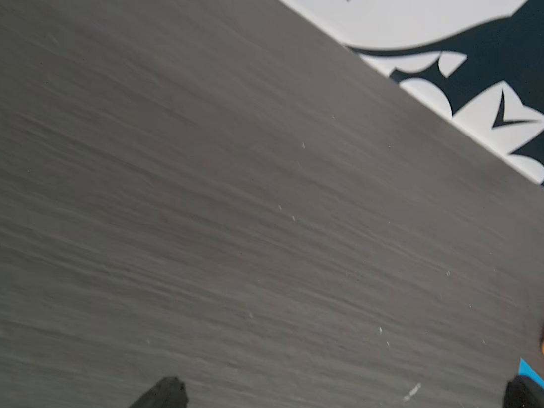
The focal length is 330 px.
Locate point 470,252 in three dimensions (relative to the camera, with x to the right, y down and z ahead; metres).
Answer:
(0.241, 0.056, 0.367)

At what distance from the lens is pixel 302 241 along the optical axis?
29.5 cm

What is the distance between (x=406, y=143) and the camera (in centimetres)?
40.0

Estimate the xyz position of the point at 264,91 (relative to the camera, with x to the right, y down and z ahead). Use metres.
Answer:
(-0.004, -0.106, 0.348)

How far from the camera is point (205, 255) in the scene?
10.40 inches

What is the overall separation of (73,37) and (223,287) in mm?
217

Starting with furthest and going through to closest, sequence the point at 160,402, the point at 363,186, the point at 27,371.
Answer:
the point at 363,186, the point at 27,371, the point at 160,402

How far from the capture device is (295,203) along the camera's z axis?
0.309 meters

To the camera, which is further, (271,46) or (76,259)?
(271,46)

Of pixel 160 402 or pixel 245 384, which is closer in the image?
pixel 160 402

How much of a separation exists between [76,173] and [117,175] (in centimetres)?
2.3

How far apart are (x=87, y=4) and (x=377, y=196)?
303 mm

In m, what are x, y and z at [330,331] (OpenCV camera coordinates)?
(0.050, 0.099, 0.272)

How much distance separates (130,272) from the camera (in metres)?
0.244

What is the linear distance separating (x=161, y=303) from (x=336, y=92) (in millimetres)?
279

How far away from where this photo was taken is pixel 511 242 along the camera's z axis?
0.404 m

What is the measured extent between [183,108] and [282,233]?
13.0 centimetres

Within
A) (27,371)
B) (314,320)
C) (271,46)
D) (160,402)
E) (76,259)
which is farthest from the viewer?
(271,46)

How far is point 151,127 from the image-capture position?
0.290 m

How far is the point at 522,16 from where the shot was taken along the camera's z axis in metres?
0.350

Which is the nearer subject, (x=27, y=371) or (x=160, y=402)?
(x=160, y=402)

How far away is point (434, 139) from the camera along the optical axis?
16.74 inches

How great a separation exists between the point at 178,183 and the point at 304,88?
176 millimetres
